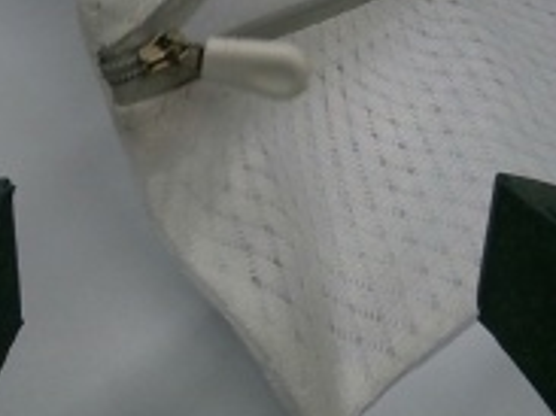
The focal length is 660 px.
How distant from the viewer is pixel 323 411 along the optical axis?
0.14 meters

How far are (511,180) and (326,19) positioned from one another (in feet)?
0.36

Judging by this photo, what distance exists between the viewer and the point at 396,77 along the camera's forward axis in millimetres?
182

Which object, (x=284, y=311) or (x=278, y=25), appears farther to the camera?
(x=278, y=25)

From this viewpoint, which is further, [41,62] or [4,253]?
[41,62]

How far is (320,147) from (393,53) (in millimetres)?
39

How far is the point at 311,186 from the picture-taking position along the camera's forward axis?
0.531 ft

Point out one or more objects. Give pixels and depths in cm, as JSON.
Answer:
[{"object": "bag", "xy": [390, 165], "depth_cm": 16.8}]

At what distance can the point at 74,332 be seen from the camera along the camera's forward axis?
0.462 feet

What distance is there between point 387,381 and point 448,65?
3.53 inches

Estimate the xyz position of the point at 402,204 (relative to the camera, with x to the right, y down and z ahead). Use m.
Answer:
(0.029, -0.001, 0.162)

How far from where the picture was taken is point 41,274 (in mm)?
147

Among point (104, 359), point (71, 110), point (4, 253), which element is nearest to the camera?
point (4, 253)

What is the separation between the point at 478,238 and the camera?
0.522ft

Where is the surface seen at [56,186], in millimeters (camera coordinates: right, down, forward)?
(-55, -5, 159)

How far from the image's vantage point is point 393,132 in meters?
0.17

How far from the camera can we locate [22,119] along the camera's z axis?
0.554 feet

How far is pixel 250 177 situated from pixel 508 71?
0.261 feet
